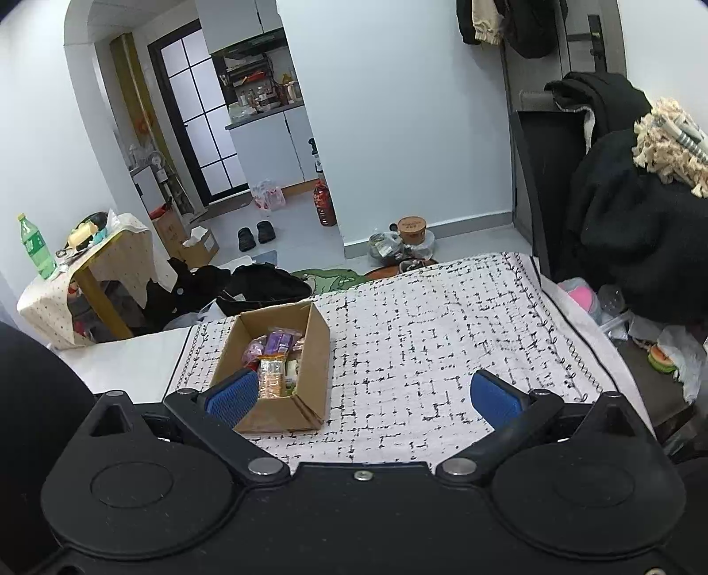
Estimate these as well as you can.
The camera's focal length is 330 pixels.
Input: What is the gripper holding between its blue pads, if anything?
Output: Nothing, it's empty
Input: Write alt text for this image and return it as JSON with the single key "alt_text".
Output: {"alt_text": "View past a black gripper with blue pads toward a patterned white cloth, an open cardboard box and a cluttered room with a kitchen area behind."}
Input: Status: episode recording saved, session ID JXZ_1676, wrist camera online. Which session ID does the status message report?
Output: The session ID is JXZ_1676.
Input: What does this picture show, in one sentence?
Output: A robot gripper's camera looks across a cluttered room at an open cardboard box of packaged items on a white cloth with black markings, with a kitchen area in the background.
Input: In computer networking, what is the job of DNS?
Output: DNS translates domain names into IP addresses.
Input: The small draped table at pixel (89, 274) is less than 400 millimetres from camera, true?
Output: no
